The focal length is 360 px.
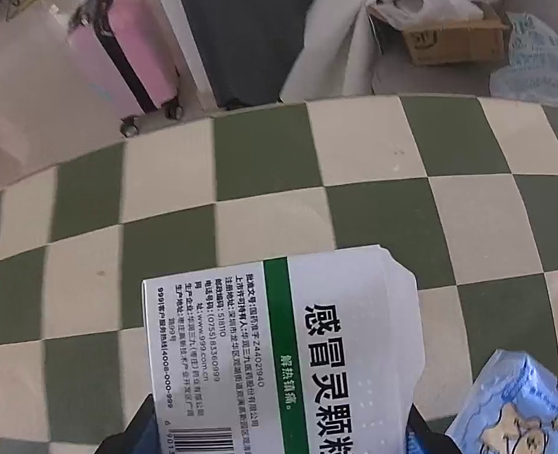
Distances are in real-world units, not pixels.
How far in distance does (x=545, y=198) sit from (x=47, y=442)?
412 mm

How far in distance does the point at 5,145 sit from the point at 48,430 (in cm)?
180.0

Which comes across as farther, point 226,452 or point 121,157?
point 121,157

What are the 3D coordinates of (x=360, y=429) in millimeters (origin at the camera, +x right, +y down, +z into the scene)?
(21, 51, 79)

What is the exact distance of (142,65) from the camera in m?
1.022

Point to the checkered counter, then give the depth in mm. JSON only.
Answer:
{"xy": [169, 186], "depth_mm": 248}

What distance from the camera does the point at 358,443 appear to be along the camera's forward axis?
78mm

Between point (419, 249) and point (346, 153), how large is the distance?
8.3 centimetres

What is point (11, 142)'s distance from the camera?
4.534 feet

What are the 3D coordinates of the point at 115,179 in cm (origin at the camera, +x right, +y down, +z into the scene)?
(-12.6, -4.2, 25.8)

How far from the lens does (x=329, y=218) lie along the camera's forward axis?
8.87 inches

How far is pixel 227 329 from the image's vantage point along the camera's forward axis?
0.297ft

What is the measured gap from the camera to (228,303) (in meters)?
0.093

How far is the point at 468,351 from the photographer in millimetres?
182

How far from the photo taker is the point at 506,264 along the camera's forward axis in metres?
0.202

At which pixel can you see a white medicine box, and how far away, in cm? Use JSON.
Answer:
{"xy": [283, 374], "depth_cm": 8.5}

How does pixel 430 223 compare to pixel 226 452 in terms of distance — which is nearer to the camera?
pixel 226 452

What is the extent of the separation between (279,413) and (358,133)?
0.700 feet

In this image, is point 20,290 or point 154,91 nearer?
point 20,290
